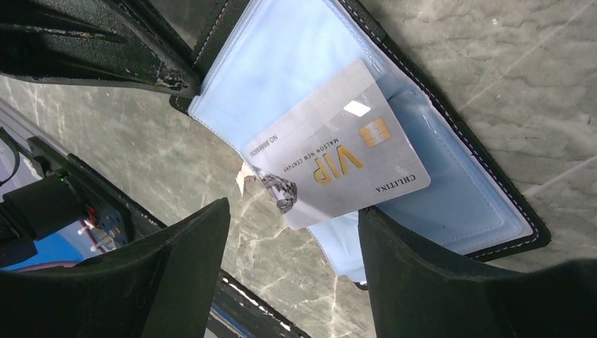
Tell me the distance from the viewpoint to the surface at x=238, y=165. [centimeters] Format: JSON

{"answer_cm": 20.1}

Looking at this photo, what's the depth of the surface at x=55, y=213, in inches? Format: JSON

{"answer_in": 13.4}

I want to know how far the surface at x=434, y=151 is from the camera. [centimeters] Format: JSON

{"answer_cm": 11.9}

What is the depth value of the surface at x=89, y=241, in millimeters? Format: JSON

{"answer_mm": 456}

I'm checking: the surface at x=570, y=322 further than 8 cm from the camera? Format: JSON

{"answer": false}

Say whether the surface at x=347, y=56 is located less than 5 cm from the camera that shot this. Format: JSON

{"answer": false}

